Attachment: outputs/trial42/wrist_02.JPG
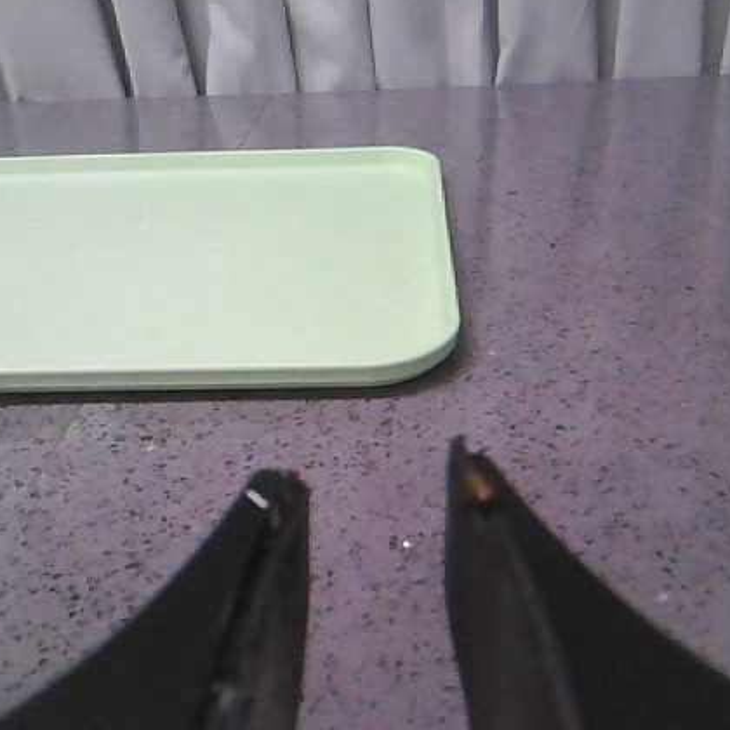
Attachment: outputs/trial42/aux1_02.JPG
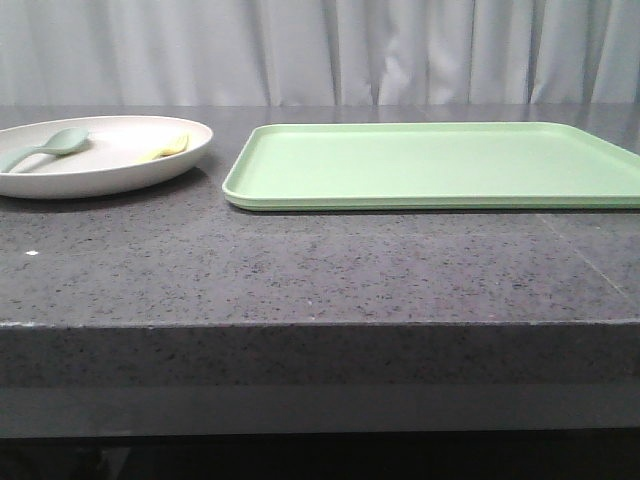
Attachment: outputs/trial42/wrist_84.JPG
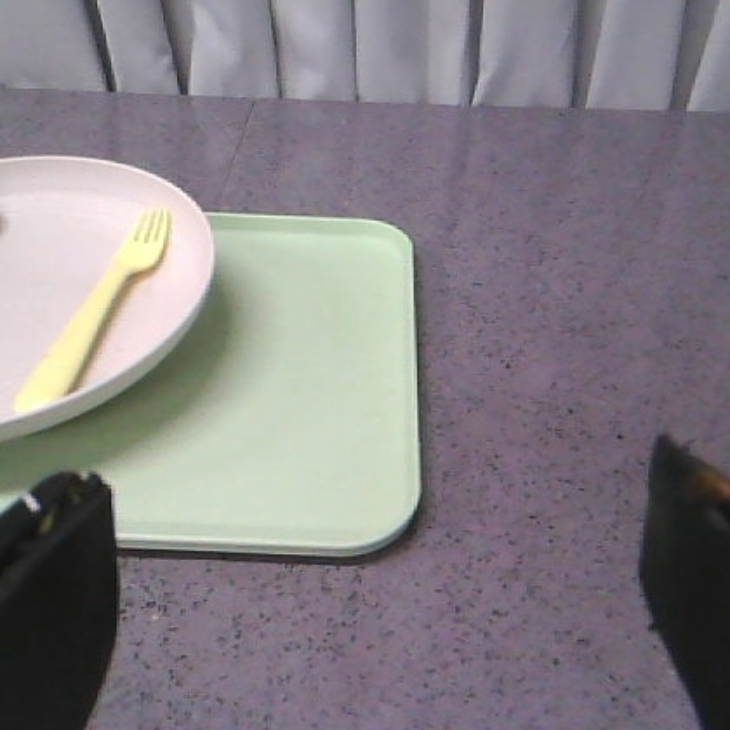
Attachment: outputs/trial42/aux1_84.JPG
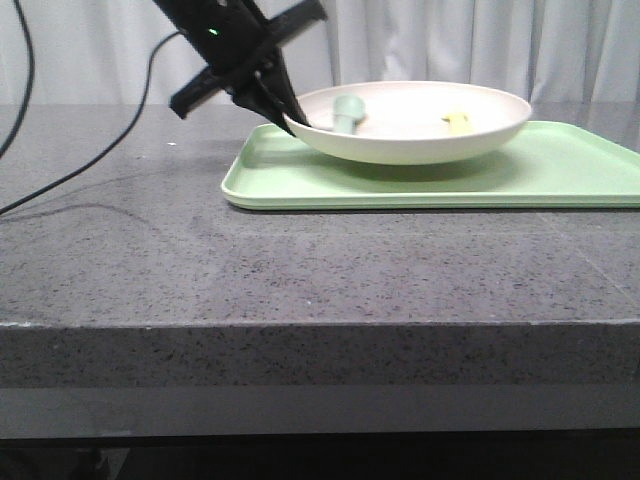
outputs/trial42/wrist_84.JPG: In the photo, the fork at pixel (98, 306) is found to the left of the gripper.
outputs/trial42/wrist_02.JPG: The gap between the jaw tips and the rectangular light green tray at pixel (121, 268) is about 0.311 metres.
